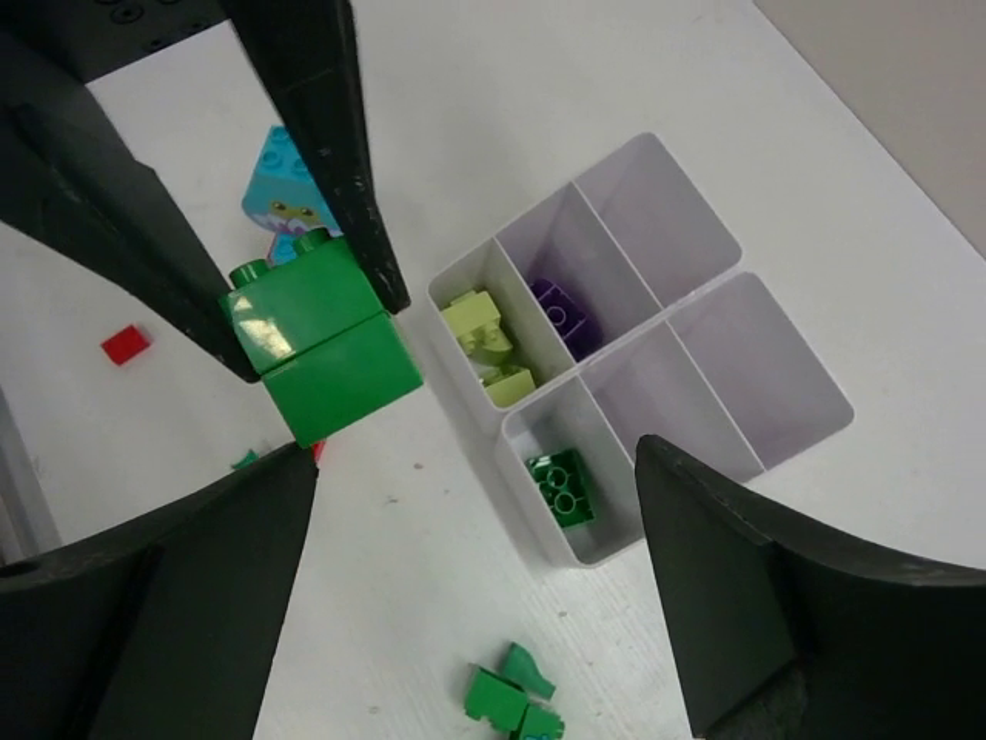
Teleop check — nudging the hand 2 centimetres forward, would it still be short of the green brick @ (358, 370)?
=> no
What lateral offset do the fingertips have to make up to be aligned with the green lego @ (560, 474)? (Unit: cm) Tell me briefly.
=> Looks like 4.6 centimetres right.
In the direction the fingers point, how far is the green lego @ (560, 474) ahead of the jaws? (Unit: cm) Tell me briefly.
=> 11.8 centimetres.
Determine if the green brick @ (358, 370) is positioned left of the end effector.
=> yes
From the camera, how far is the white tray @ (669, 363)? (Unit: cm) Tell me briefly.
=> Roughly 33.8 centimetres.
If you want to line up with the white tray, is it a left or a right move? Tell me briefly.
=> Right!
